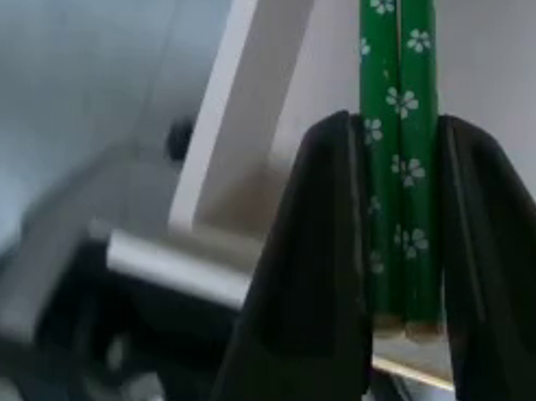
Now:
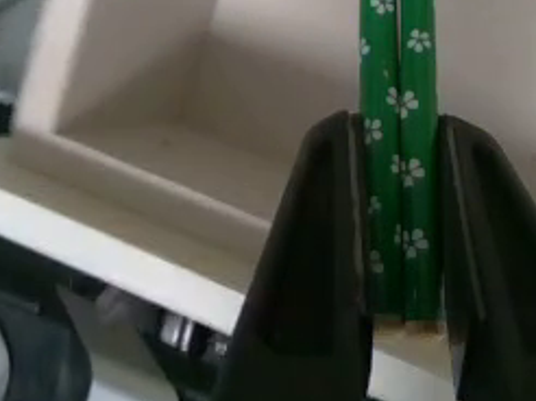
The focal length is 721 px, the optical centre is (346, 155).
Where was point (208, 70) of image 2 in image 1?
[268, 189]
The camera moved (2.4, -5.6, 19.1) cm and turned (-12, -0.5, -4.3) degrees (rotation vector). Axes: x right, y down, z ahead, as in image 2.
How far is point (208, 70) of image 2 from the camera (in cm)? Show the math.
Match in image 1: (268, 189)
Lens distortion: small
Corrected for the turn = (268, 189) rotated by (12, 0.5, 4.3) degrees = (277, 31)
Shift in x = 277 - 208 = 69 px
Pixels from centre = 277 - 346 = -69 px
Depth = (focal length · move right - pixels from centre · move ahead) / shift = (721 · 2.4 - (-69) · 19.1) / 69 = (1730.4 - (-1317.9)) / 69 = 3048.3 / 69 = 44.2 cm
